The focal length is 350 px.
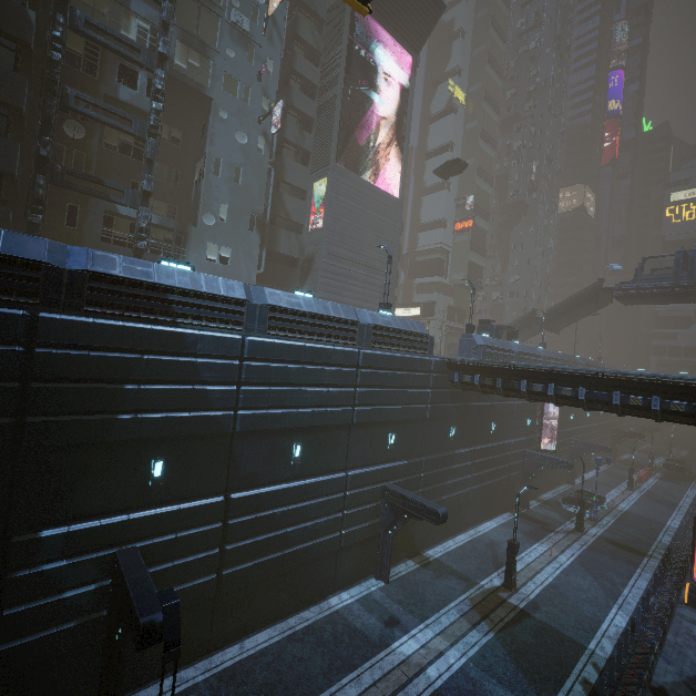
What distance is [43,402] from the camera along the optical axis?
9.62 metres

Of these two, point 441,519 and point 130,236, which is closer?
point 441,519

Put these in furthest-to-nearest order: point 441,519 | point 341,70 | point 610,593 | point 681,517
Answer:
point 681,517
point 341,70
point 610,593
point 441,519

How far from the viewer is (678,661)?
15286 mm

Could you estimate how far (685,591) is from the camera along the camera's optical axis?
19.3 m

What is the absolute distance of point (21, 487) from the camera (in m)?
9.58

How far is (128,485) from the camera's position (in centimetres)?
1125

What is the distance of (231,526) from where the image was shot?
13.4 metres

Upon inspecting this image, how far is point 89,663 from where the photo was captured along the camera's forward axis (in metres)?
10.8

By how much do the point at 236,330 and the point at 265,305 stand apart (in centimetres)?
153

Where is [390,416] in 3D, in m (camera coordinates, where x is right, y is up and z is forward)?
(2.28, -3.65, 19.02)

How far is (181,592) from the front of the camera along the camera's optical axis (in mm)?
12303

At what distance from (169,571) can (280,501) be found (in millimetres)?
4420

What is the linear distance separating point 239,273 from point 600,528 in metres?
34.2

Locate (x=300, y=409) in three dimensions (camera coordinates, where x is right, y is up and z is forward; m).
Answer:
(-2.03, -2.64, 15.24)

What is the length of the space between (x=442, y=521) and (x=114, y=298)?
15.9 m

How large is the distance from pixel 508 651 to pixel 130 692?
46.7ft

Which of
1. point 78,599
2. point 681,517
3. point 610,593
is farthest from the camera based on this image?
point 681,517

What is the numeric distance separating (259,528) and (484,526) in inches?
753

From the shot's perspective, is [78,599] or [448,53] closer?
[78,599]

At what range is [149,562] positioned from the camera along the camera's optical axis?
1157 cm

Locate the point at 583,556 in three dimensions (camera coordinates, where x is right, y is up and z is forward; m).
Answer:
(15.41, -13.67, 23.31)
